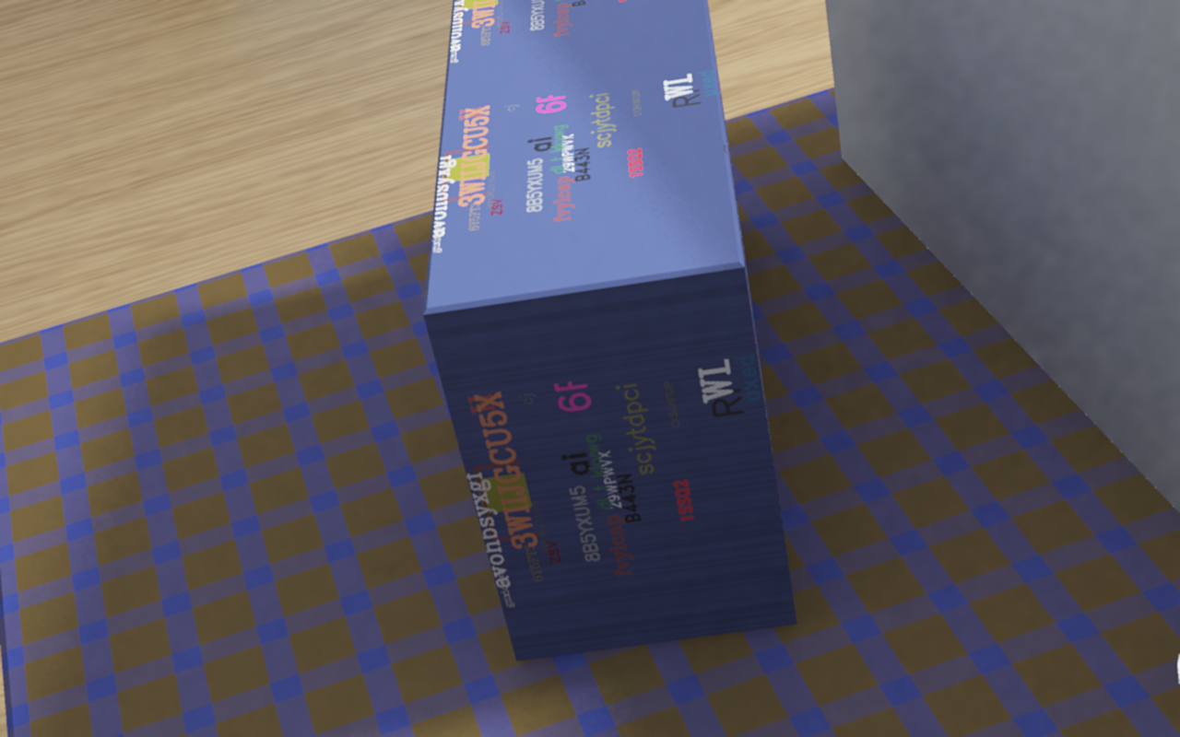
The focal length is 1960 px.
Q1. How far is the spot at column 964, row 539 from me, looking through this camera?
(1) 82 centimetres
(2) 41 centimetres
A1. (2) 41 centimetres

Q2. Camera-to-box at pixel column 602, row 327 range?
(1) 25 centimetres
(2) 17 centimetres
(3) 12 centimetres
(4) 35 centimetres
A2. (4) 35 centimetres

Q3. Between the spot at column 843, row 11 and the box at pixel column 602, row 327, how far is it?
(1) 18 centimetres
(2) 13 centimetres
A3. (1) 18 centimetres

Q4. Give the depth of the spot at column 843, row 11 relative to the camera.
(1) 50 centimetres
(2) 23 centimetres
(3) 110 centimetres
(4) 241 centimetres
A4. (1) 50 centimetres

